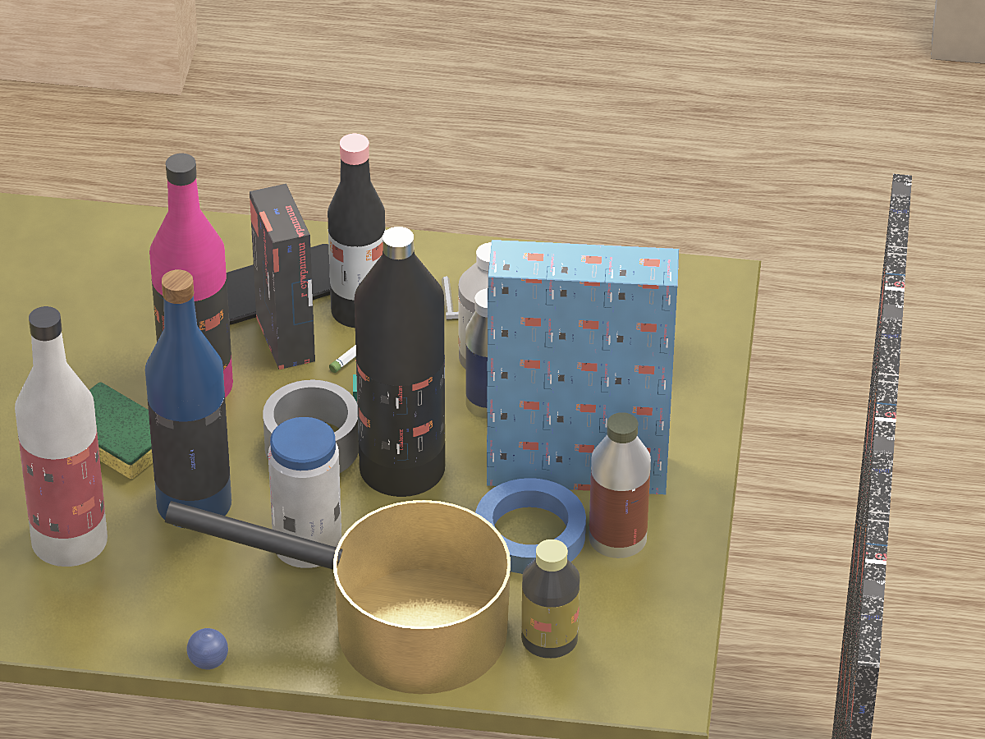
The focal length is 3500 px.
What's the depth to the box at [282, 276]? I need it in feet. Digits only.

11.8

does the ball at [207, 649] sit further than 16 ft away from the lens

no

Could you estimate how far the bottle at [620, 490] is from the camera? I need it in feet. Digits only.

11.2

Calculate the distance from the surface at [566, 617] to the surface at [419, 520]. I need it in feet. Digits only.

0.6

